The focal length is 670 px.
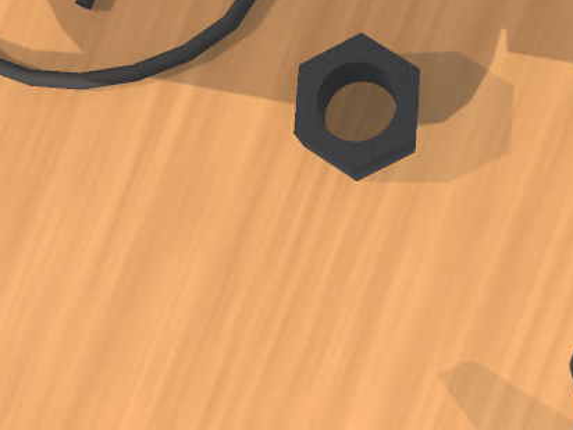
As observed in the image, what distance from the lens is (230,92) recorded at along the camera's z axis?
0.162m

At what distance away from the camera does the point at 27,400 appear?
0.163 m

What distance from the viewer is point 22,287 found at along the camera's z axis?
0.166 m

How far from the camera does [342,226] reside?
15.3cm

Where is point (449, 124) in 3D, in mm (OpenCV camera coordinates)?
(37, -20, 151)

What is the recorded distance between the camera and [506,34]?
151mm

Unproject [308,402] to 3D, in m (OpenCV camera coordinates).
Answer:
(0.005, 0.043, 0.150)

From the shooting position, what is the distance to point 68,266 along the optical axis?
6.48 inches

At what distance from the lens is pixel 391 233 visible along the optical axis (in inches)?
5.93

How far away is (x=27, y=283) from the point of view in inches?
6.54
